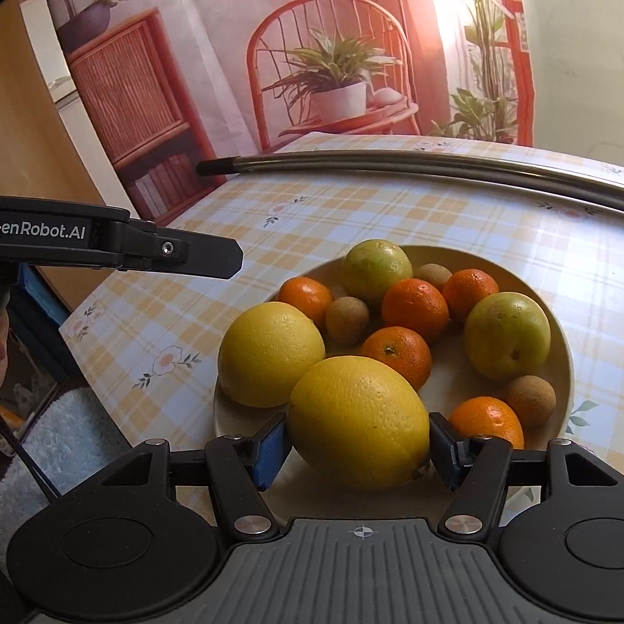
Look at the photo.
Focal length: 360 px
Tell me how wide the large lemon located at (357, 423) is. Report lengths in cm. About 5.0 cm
